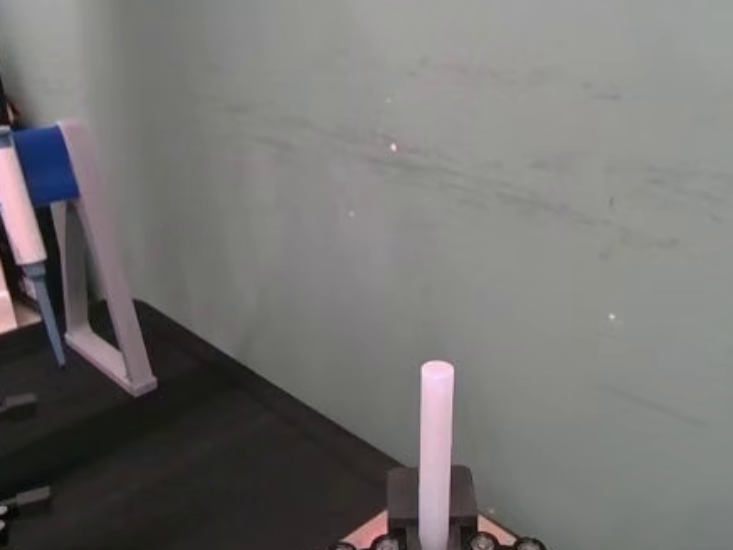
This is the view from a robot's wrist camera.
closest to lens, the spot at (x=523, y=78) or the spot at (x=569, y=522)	the spot at (x=523, y=78)
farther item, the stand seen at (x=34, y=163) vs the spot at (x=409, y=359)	the spot at (x=409, y=359)
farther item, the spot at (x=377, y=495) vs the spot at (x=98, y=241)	the spot at (x=98, y=241)
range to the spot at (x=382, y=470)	23.2 inches
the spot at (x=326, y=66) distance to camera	35.9 inches
